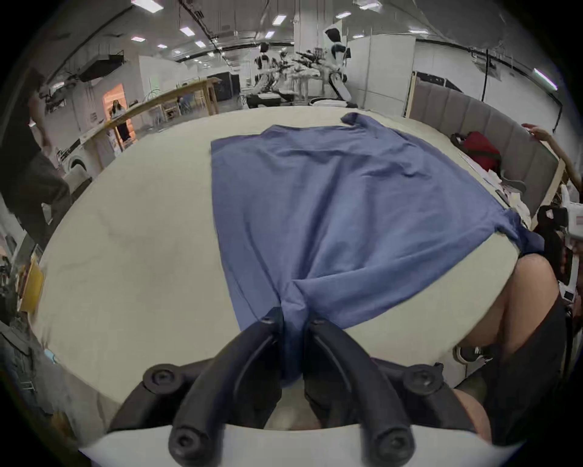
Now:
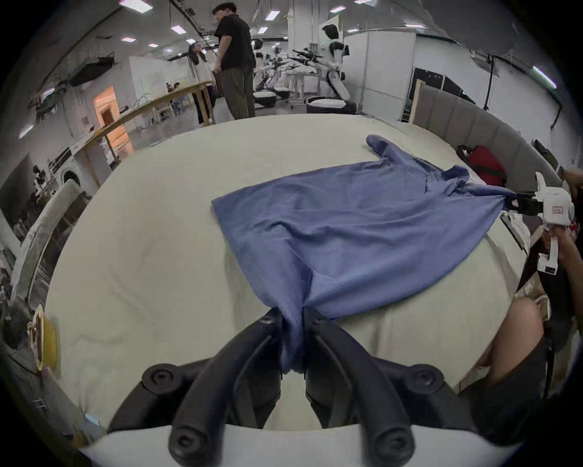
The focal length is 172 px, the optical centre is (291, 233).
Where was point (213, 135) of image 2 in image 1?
[213, 122]
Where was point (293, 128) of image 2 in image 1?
[287, 114]
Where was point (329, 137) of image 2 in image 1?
[319, 119]
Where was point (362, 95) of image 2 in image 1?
[365, 97]
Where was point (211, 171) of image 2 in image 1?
[208, 141]
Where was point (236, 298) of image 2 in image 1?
[205, 210]
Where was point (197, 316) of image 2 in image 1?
[167, 227]
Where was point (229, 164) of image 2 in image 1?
[224, 135]
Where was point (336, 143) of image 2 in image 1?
[325, 122]
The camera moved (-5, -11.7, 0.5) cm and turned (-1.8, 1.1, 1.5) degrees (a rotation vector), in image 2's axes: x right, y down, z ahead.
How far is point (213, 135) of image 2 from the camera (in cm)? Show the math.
Match in image 1: (213, 122)
Lens distortion: too large to triangulate
Depth ~ 62.4 cm
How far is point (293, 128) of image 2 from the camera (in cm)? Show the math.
Match in image 1: (287, 114)
Lens distortion: too large to triangulate
Depth ~ 61.5 cm
